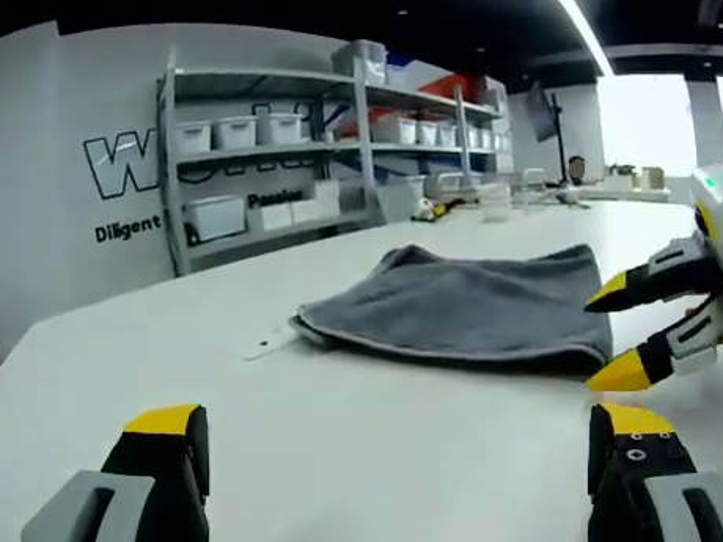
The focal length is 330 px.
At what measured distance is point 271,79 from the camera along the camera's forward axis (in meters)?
2.07

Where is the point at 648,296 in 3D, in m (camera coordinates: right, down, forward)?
(0.219, 0.021, 0.186)

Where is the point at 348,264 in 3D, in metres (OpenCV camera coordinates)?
(-0.029, -0.013, 0.717)

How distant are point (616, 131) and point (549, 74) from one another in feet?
5.30

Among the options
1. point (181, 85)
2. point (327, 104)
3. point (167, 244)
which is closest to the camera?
point (181, 85)

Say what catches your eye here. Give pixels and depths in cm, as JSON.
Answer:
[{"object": "folded towel", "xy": [459, 310], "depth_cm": 36.1}, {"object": "table", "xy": [359, 472], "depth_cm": 17.5}]

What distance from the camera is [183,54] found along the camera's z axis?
1992 mm

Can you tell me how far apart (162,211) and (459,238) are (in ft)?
7.16

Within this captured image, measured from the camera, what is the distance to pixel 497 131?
15.188ft

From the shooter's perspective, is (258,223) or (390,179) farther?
(390,179)

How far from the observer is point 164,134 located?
195.1 cm

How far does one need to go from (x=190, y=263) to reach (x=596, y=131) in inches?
254.84

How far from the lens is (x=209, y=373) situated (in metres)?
0.31

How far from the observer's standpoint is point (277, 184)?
9.062 feet

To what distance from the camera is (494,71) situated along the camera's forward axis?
4.51 meters

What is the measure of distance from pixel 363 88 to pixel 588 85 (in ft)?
16.48

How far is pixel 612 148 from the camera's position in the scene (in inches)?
174.75

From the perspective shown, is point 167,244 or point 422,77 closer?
point 167,244
